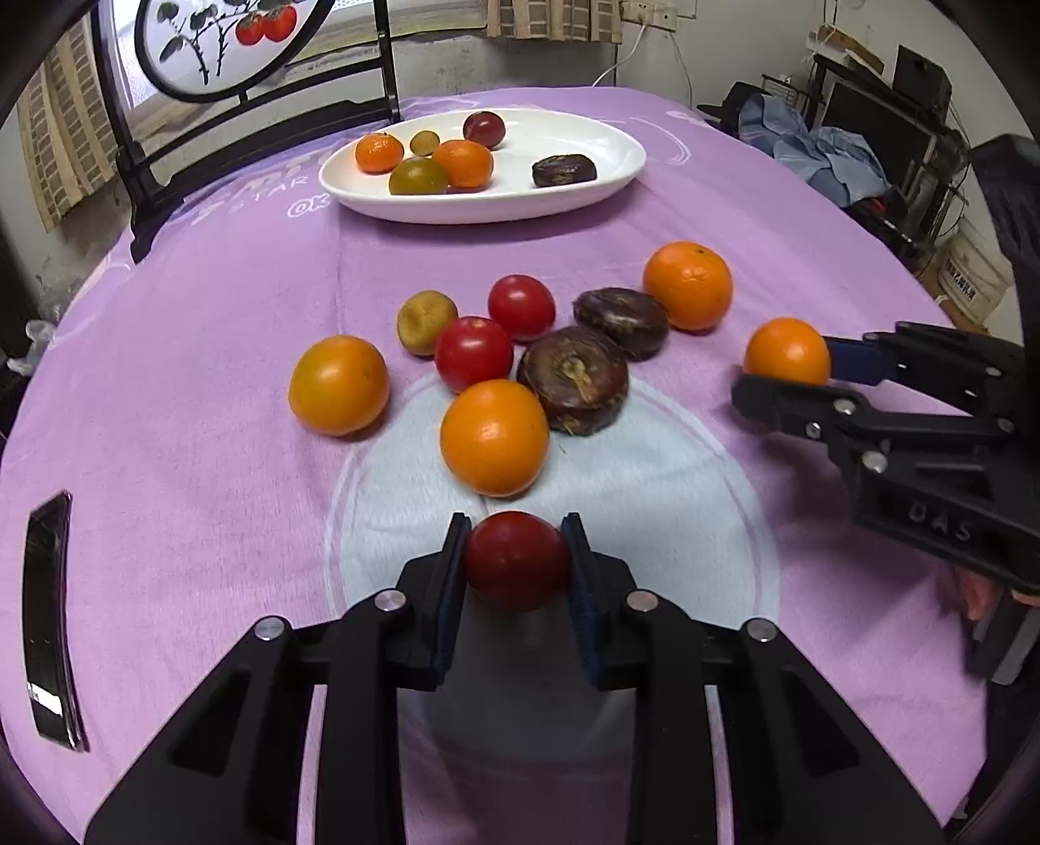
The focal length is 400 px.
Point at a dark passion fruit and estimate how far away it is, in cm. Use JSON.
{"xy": [576, 371], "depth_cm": 14.2}
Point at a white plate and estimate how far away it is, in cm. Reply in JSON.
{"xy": [536, 133], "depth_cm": 31.5}
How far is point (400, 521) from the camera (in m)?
0.130
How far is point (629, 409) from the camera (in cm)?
15.5
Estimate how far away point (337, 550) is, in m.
0.124
